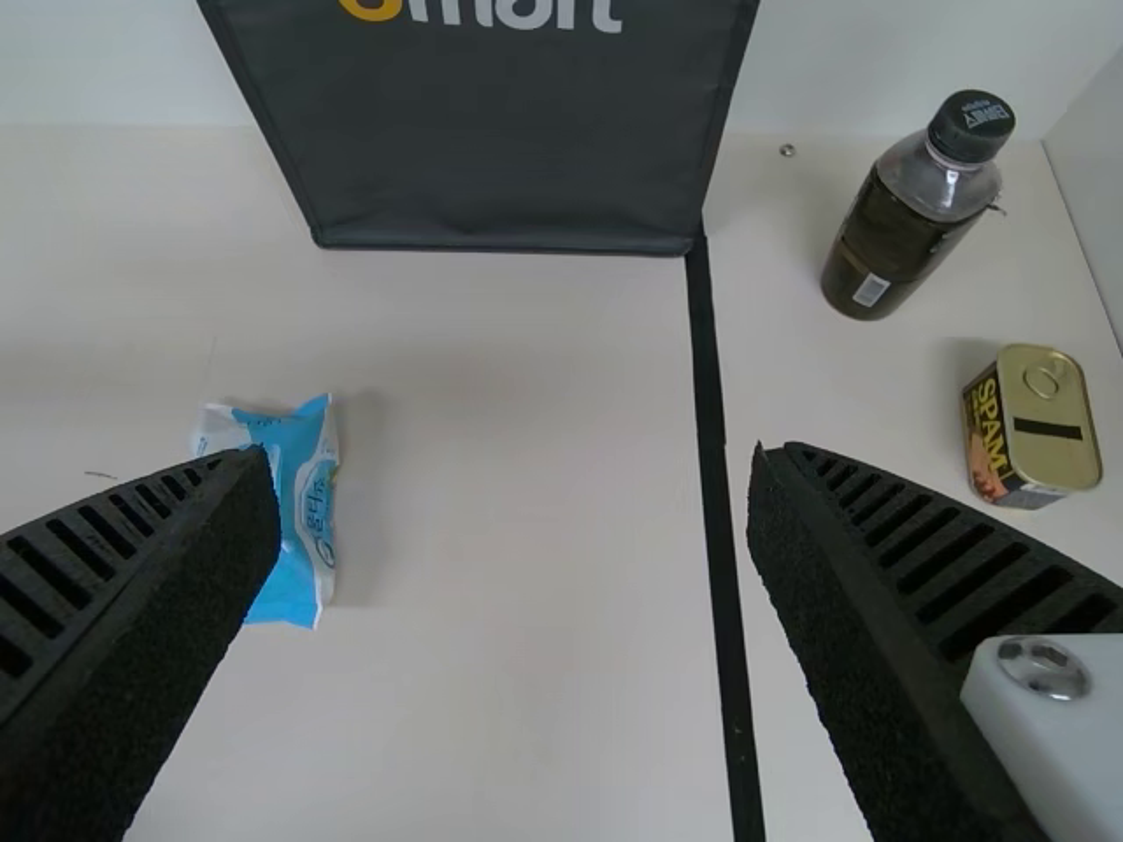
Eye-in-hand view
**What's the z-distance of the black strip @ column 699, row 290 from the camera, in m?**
0.527 meters.

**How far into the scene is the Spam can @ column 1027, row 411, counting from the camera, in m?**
0.436 meters.

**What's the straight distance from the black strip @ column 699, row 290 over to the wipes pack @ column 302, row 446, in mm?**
307 millimeters.

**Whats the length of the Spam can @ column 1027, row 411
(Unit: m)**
0.106 meters.

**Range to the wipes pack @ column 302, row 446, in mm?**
415 millimeters.

